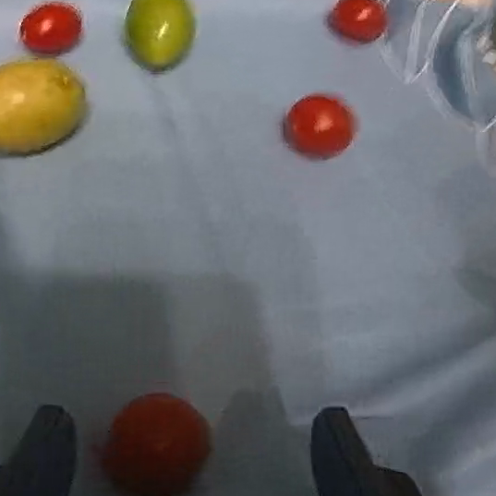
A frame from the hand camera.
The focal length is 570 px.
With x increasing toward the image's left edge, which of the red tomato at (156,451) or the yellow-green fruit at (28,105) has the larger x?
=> The yellow-green fruit
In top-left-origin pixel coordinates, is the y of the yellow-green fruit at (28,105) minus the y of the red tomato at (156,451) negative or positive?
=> Negative
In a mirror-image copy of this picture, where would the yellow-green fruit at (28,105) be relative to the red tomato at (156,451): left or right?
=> Right
